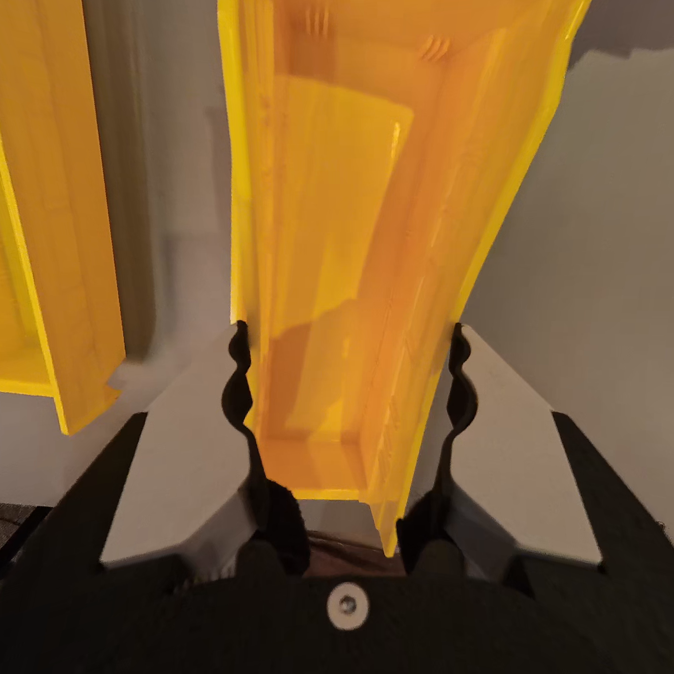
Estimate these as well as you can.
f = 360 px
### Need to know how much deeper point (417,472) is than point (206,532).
roughly 13.1 in

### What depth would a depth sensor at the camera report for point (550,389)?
roughly 13.8 in

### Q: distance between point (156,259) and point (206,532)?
roughly 10.9 in

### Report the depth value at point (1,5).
roughly 6.6 in

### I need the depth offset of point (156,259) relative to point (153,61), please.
roughly 2.0 in

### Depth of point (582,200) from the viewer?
roughly 11.0 in

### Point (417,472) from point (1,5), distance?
roughly 17.3 in

